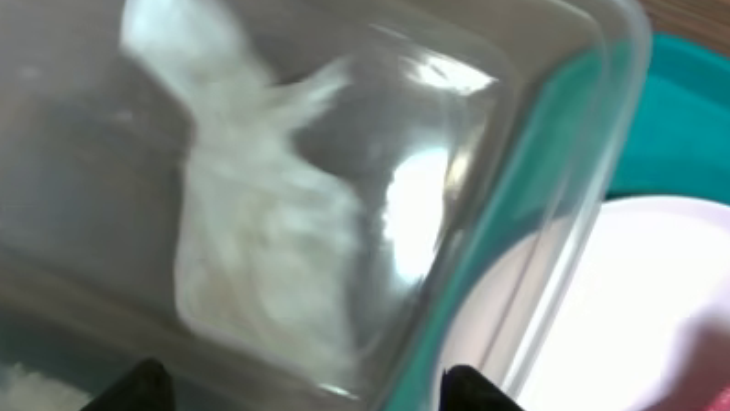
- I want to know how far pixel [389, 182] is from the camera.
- 0.274 m
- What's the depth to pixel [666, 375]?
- 0.284 m
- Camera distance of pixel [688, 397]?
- 0.285 m
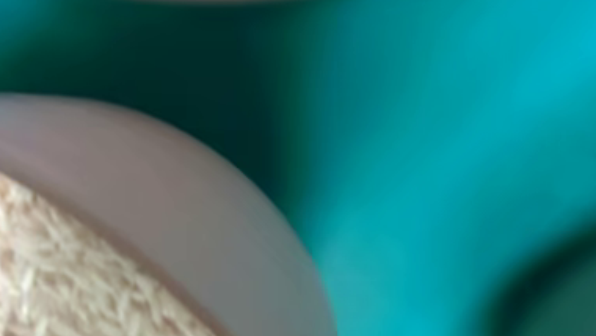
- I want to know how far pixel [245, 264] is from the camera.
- 0.081 m
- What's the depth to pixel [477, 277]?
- 0.129 m
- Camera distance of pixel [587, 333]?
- 0.109 m
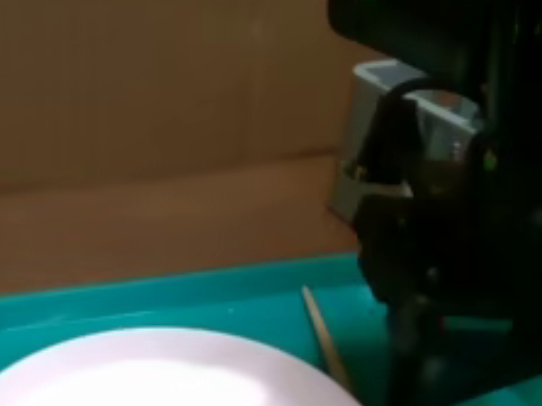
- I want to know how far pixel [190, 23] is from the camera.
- 0.615 m
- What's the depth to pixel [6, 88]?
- 0.569 m
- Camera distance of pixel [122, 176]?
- 0.639 m
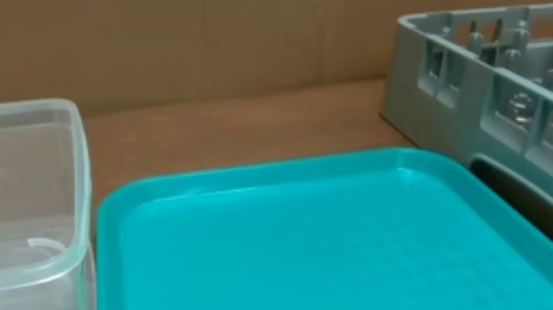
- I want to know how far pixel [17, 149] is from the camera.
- 0.355 m
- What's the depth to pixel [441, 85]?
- 0.510 m
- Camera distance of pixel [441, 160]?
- 0.483 m
